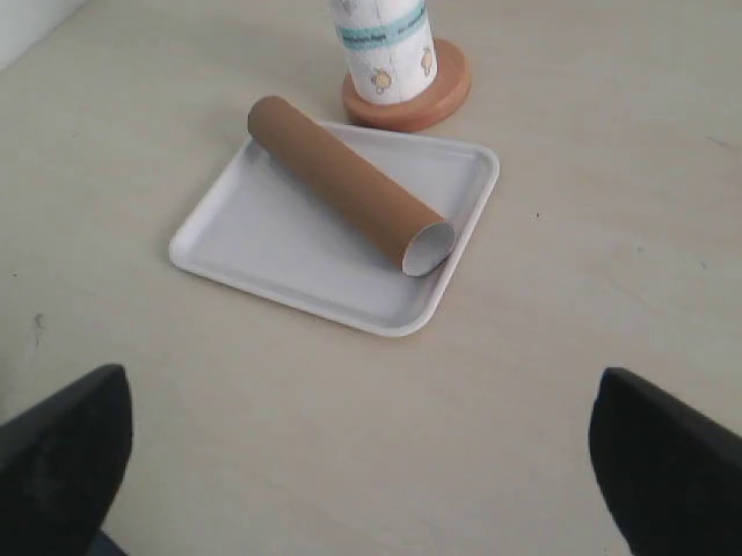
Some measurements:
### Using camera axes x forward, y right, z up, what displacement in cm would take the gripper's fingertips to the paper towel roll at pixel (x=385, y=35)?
(37.1, 1.4, 21.9)

